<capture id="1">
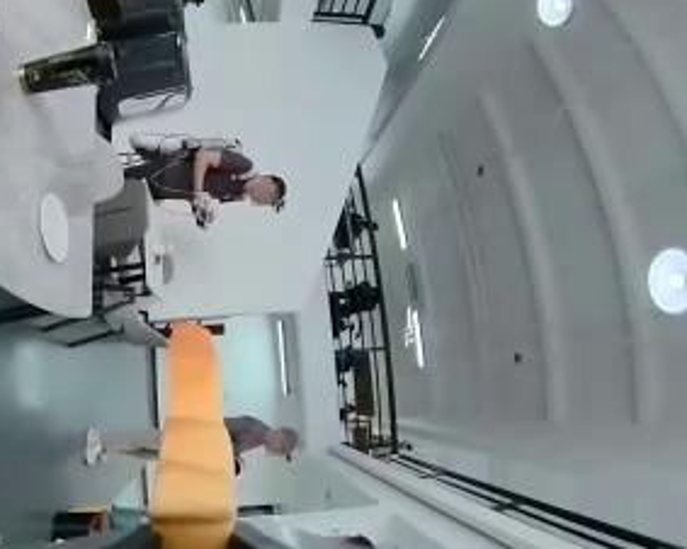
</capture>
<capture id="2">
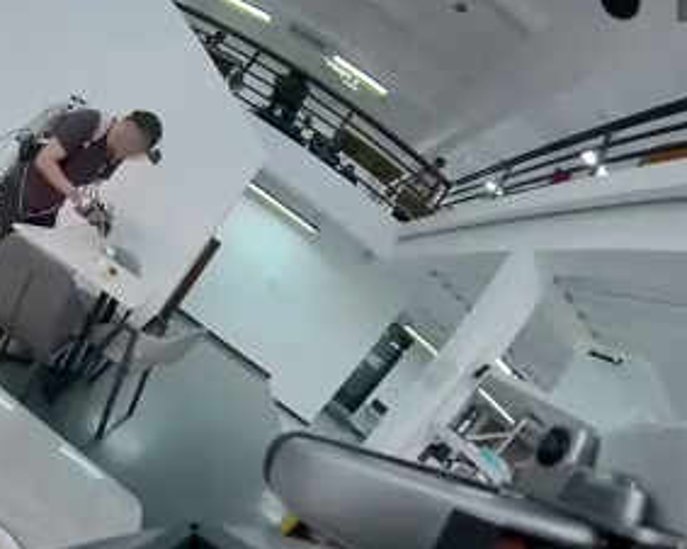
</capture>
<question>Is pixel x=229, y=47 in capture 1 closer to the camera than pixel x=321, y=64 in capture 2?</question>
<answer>yes</answer>
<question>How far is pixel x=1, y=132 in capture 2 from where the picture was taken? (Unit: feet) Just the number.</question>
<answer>6.9</answer>
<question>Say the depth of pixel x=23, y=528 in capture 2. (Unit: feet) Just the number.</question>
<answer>0.7</answer>
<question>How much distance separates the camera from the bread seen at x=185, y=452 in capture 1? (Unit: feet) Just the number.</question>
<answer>0.3</answer>
